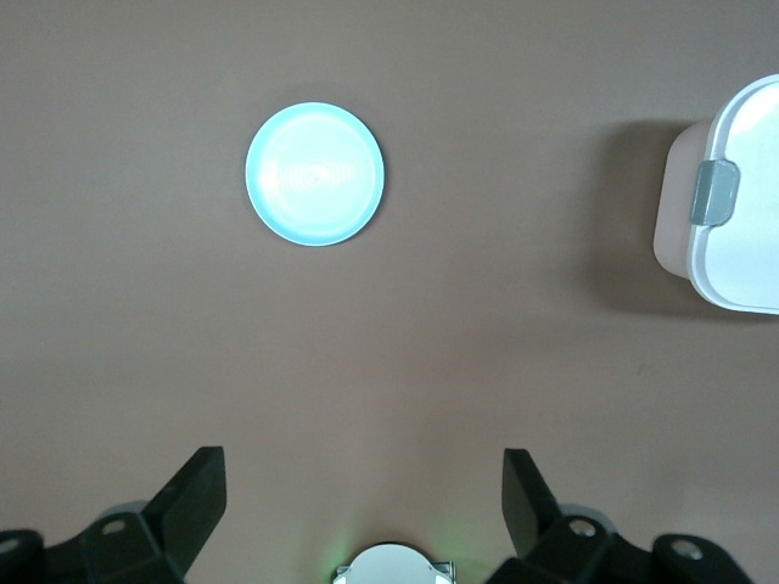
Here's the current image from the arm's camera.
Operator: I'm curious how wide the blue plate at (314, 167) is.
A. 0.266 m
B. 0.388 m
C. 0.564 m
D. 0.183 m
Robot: D
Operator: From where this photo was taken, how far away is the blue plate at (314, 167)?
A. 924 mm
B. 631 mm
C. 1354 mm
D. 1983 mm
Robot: B
